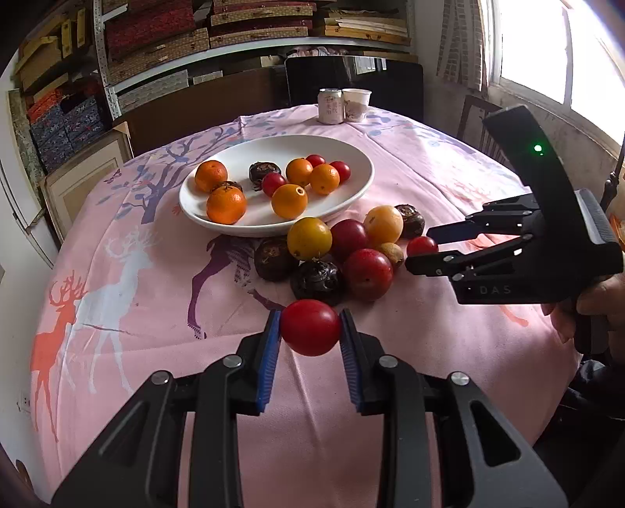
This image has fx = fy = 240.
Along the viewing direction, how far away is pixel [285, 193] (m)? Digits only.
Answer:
0.232
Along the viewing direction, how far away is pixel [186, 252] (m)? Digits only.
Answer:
0.246
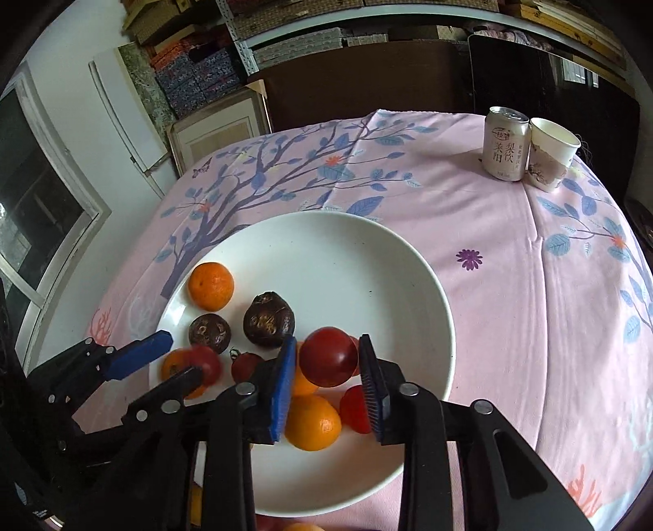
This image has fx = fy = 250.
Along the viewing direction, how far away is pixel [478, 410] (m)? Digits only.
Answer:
0.062
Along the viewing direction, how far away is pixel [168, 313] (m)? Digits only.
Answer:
0.214
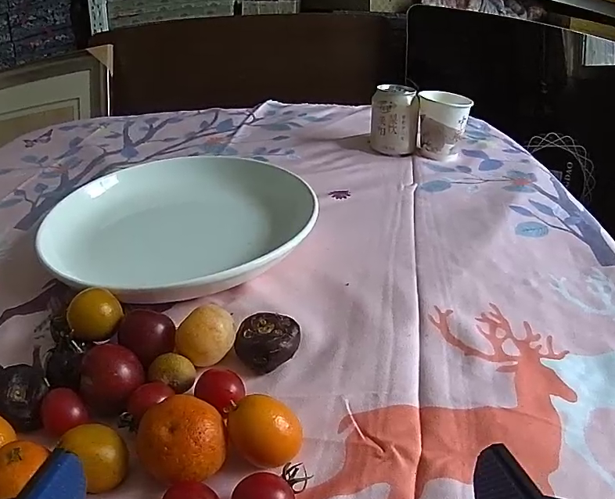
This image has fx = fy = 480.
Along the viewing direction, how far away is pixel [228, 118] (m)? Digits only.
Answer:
0.763
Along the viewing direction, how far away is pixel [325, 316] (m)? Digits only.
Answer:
0.346
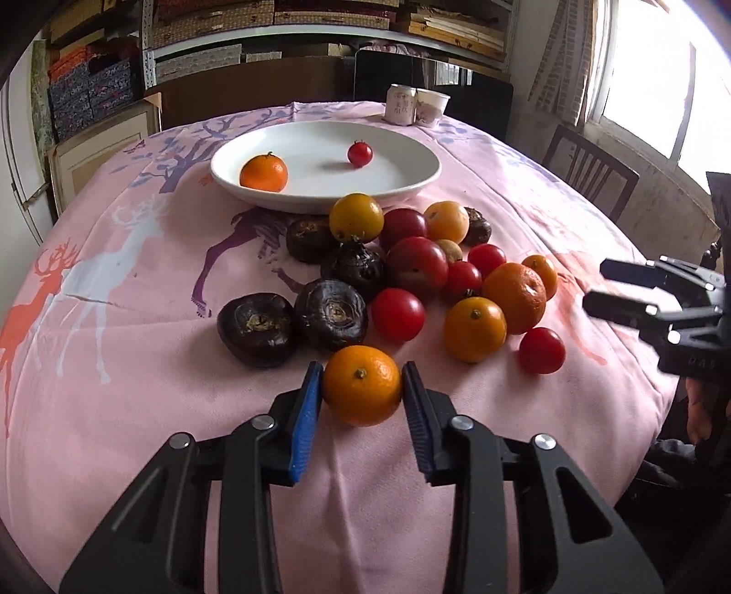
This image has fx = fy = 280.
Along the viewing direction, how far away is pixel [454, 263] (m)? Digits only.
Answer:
0.181
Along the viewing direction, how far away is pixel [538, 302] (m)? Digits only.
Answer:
0.148
